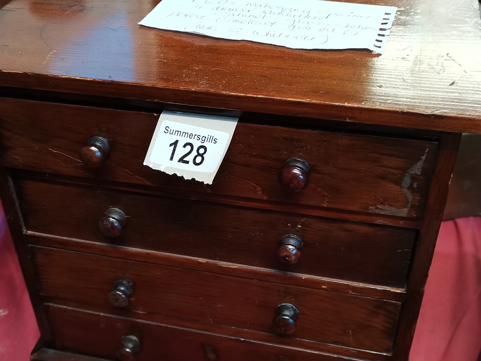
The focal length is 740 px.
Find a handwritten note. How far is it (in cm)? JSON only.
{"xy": [274, 20], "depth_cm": 54.6}
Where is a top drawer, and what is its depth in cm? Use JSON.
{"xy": [241, 164], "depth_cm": 50.8}
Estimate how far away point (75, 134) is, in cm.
52.9
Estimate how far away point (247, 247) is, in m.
0.563
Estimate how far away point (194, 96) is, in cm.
47.4
